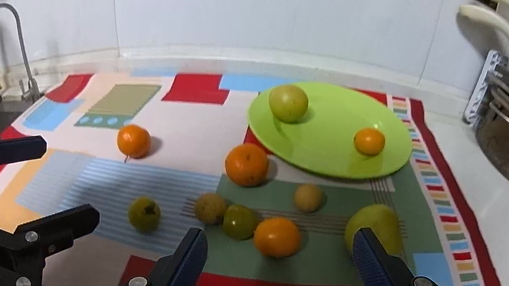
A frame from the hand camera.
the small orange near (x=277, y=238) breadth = 35 mm
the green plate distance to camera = 314 mm
